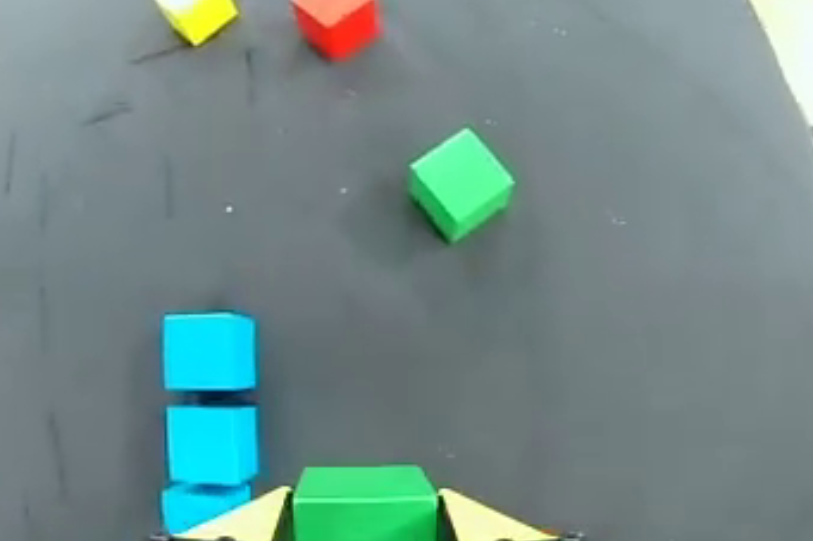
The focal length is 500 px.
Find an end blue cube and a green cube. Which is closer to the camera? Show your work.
End blue cube: pixel (206, 344), depth ≈ 19.0 cm
Green cube: pixel (365, 520), depth ≈ 9.7 cm
Compare the depths: 9.7 < 19.0
Answer: green cube
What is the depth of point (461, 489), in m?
0.203
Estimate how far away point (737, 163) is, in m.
0.213
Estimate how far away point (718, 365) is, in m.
0.200
